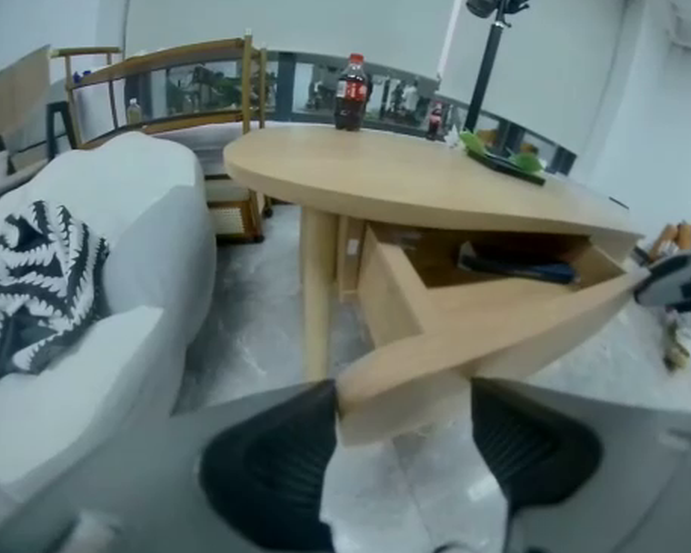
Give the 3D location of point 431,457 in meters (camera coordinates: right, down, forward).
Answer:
(0.149, 0.359, 0.359)

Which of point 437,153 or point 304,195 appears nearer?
point 304,195

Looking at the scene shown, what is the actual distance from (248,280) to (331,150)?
0.585 meters

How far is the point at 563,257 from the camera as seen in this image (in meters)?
0.260

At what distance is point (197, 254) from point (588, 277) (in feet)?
2.156

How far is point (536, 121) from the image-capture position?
1098 millimetres

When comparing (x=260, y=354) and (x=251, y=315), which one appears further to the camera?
(x=251, y=315)

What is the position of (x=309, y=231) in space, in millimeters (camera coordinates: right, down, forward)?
(-34, -41, 213)

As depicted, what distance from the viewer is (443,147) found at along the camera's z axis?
0.438 metres

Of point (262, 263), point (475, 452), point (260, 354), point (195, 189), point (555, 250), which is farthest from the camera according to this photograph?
point (262, 263)

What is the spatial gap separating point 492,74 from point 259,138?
1.569 m

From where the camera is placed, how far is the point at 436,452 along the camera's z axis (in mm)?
365

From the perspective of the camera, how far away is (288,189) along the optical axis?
14.1 cm

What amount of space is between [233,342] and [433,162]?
0.574 metres

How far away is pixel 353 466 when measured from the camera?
1.181ft

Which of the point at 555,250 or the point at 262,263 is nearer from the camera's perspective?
the point at 555,250

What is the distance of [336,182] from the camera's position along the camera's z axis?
0.143m

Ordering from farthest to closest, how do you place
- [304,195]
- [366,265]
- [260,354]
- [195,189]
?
[260,354] > [195,189] > [366,265] > [304,195]

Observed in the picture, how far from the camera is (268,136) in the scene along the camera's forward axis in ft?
0.958

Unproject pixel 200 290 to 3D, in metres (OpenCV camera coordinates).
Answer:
(-0.276, 0.028, 0.417)

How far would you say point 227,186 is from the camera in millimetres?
947

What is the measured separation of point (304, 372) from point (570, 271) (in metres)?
0.547

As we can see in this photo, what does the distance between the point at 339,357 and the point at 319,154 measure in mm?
449
